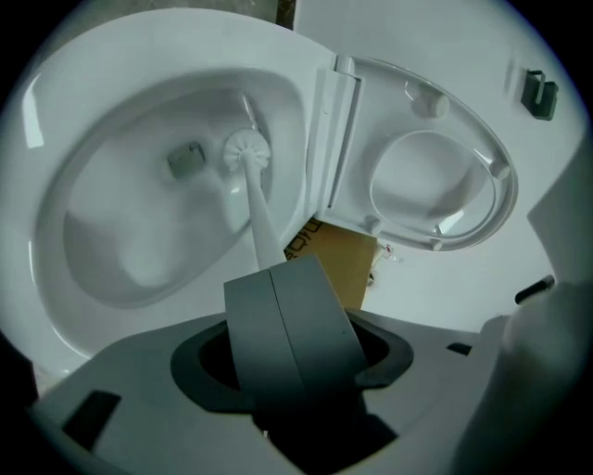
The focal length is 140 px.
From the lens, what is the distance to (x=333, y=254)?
400 millimetres

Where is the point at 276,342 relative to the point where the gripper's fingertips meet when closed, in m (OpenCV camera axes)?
(-0.019, 0.003, -0.044)

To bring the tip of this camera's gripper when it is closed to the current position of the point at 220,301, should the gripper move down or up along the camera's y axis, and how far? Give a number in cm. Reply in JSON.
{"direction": "down", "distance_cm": 5.0}

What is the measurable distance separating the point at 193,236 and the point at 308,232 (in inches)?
12.50

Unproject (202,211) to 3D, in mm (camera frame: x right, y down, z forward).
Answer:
(-234, -70, 306)

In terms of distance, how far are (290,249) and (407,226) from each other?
349mm

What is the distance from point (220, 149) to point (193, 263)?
264 mm

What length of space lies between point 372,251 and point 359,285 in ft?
0.460

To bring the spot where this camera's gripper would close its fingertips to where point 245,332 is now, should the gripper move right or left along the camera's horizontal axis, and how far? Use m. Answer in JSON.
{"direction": "left", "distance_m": 0.038}

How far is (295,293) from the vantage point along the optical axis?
8.3 cm

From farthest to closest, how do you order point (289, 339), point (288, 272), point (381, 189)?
point (381, 189) > point (288, 272) > point (289, 339)

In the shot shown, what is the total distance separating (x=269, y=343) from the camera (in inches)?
2.58

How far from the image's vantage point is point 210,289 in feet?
0.694

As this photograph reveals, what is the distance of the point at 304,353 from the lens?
6.1 cm

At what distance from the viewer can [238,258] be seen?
26.7cm

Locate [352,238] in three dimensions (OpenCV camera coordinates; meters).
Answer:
(0.185, -0.001, 0.448)

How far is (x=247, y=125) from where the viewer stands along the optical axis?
0.230m

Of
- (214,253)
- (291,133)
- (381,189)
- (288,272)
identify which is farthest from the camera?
(381,189)

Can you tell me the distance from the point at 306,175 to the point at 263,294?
26.3cm

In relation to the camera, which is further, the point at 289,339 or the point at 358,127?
the point at 358,127

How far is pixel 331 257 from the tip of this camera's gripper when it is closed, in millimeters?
297

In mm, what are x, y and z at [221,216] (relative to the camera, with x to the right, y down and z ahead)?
(-187, -56, 323)

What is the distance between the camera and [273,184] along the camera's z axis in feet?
1.031

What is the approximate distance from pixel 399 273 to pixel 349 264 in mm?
529

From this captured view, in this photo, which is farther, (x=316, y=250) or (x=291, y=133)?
(x=316, y=250)

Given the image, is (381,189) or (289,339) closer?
(289,339)

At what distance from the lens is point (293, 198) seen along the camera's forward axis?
312 mm
